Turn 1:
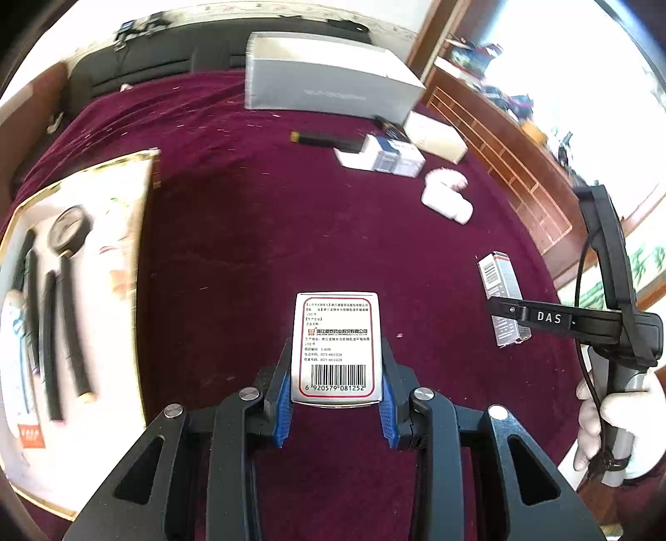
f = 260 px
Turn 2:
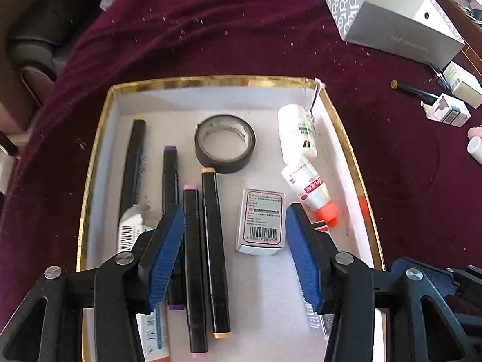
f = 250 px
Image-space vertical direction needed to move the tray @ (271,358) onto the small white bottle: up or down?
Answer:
up
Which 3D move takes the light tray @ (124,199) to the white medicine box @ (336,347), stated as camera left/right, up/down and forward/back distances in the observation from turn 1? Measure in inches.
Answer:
7.7 to the right, 3.9 down, 2.9 back
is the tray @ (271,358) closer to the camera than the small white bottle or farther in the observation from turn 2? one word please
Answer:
closer
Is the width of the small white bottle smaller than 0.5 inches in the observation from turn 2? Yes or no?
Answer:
No.
